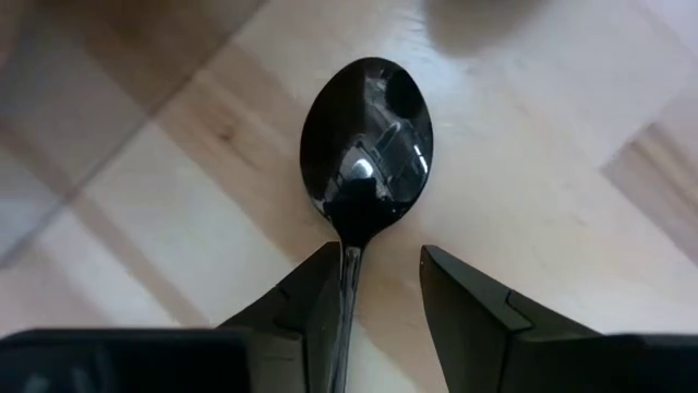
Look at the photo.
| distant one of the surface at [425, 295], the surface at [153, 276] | surface at [153, 276] |
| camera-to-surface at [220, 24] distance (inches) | 4.5 |
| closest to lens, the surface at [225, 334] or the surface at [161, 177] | surface at [225, 334] |
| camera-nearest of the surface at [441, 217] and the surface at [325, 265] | surface at [325, 265] |
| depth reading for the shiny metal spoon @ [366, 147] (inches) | 4.0 |
